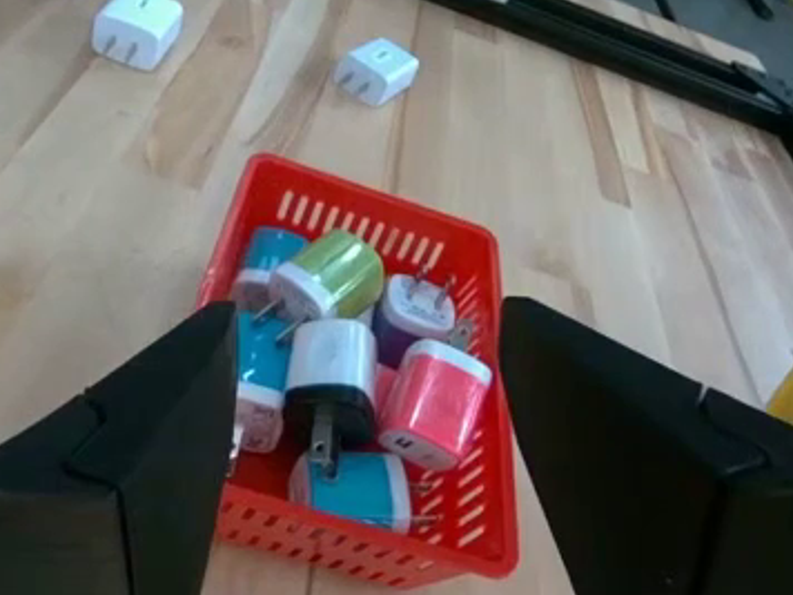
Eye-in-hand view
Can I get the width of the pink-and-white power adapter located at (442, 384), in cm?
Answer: About 2.9 centimetres.
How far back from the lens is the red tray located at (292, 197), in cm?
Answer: 31.3 centimetres from the camera.
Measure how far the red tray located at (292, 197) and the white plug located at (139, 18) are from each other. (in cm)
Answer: The distance is about 17.3 centimetres.
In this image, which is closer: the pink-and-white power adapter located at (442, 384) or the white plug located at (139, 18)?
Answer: Should be the pink-and-white power adapter.
